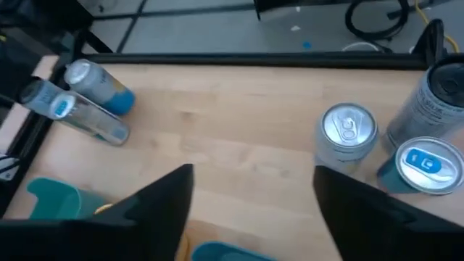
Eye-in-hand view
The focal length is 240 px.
[request] If the gripper sweeps from the far right of the camera view to the far left, does it pass the silver-topped can at (348,130) after or before passing its current position?
[reply] before
[request] If tape were laid horizontally from the left edge of the picture, which would it reach only using more tape, the silver-topped can at (348,130) or the blue-tabbed can at (425,167)?
[reply] the blue-tabbed can
